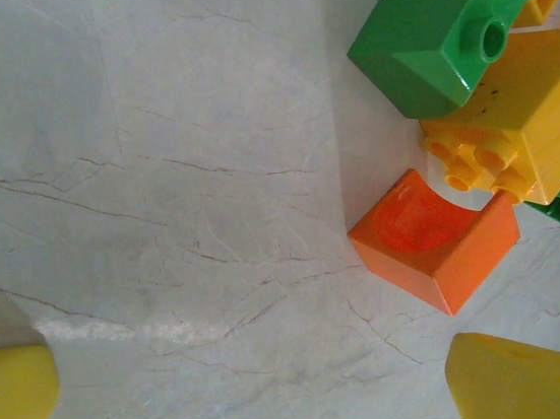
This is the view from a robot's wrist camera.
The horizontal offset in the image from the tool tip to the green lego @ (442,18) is 4 cm right.
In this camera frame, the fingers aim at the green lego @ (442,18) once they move up.
